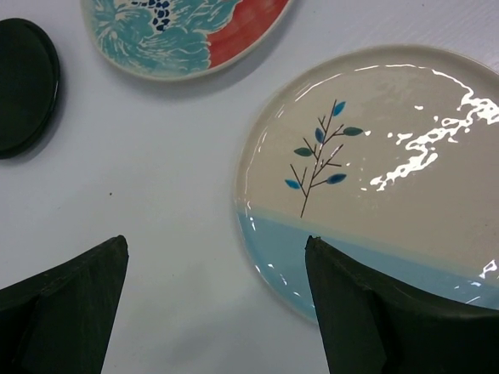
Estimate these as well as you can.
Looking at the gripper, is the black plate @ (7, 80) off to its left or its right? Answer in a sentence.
To center on the black plate @ (7, 80), the arm must translate left.
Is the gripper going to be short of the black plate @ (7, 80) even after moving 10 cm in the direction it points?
Yep.
